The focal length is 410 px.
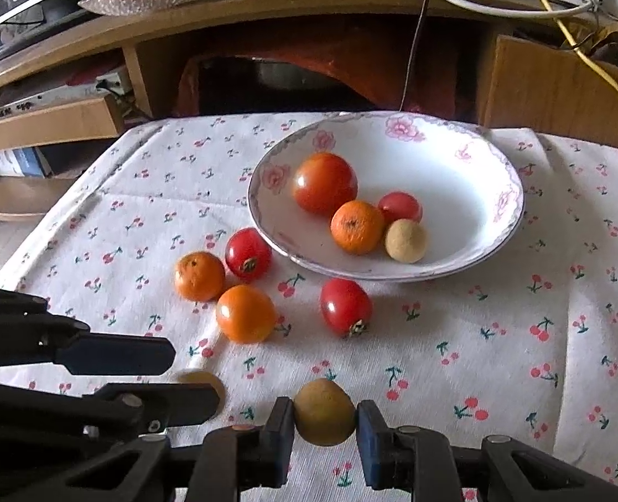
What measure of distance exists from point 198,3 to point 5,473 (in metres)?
0.444

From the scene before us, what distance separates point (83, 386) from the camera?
224 mm

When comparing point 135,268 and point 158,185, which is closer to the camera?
point 135,268

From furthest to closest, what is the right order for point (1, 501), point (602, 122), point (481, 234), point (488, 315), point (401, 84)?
point (401, 84)
point (602, 122)
point (481, 234)
point (488, 315)
point (1, 501)

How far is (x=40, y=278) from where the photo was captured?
0.300 metres

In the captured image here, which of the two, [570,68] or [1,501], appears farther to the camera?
[570,68]

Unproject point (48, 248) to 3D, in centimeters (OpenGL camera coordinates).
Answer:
(-23.5, 1.1, -32.1)

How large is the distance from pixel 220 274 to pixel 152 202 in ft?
0.454

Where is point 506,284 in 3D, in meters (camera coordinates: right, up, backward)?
(0.123, -0.018, -0.236)

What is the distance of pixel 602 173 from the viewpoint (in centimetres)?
29.9

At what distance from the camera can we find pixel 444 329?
22.0 centimetres

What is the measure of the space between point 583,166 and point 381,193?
0.649ft

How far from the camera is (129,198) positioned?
35.5cm

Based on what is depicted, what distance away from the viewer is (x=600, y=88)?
0.291 m

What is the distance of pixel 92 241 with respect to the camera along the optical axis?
0.320 m

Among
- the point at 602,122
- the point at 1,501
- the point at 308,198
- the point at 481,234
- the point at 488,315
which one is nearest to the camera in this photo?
the point at 1,501

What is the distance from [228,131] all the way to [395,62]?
23.2cm

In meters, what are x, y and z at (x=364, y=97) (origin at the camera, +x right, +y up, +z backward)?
(0.065, 0.187, -0.470)

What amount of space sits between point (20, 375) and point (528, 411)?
328mm

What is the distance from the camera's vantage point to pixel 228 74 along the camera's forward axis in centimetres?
50.6

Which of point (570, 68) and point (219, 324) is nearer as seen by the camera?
point (219, 324)

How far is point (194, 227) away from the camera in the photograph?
12.21 inches

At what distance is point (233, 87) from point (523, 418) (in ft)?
1.655
